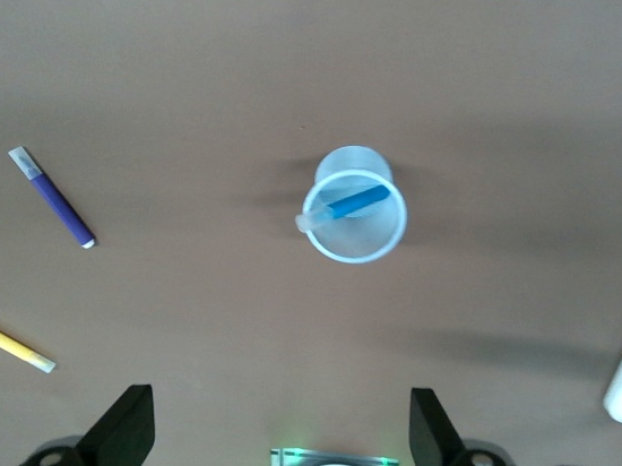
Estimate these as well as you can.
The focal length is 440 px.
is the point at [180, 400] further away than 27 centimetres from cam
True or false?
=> True
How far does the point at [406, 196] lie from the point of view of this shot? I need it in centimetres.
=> 48 centimetres
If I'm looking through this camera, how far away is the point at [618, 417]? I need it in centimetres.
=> 56 centimetres
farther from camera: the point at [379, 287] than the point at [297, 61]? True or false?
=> True
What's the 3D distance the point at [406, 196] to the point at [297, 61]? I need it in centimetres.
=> 18 centimetres
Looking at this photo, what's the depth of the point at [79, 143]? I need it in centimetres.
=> 48 centimetres
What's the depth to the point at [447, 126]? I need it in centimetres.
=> 44 centimetres
